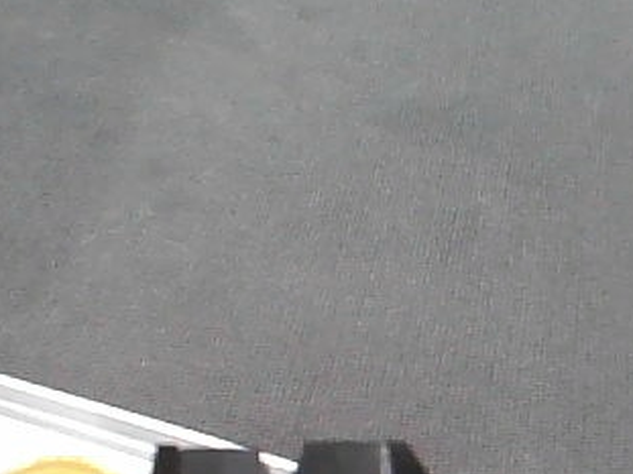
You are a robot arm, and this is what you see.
Tell me the distance from the viewpoint to the spot at pixel (x=257, y=249).
[A] 0.416 m
[B] 0.778 m
[C] 1.455 m
[A] 0.416 m
Could you estimate how far the spot at pixel (x=607, y=340) is from the camera?
[A] 0.207 m
[B] 0.395 m
[B] 0.395 m
In this picture, how far from the camera is the spot at pixel (x=267, y=422)?
[A] 0.361 m
[B] 0.193 m
[C] 0.678 m
[D] 0.103 m
[A] 0.361 m
Depth to the spot at pixel (x=249, y=123), please.
[A] 0.469 m
[B] 1.007 m
[A] 0.469 m
